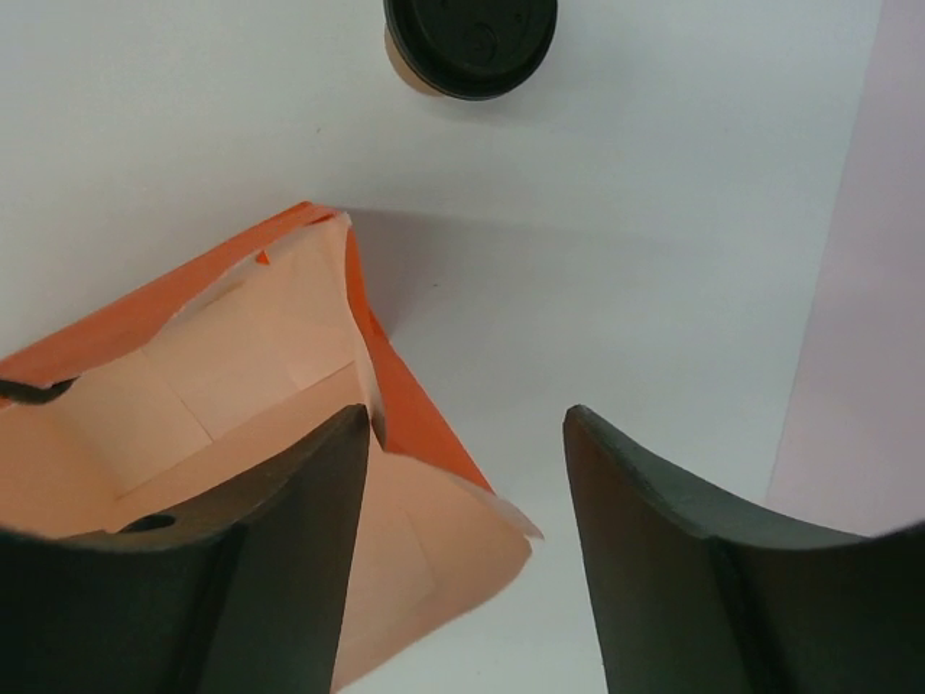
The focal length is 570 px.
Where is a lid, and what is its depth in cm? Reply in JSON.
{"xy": [473, 49], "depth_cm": 27.7}
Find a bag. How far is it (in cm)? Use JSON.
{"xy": [220, 362], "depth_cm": 37.3}
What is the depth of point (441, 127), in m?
0.378
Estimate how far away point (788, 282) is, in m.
0.502
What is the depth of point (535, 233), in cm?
41.8
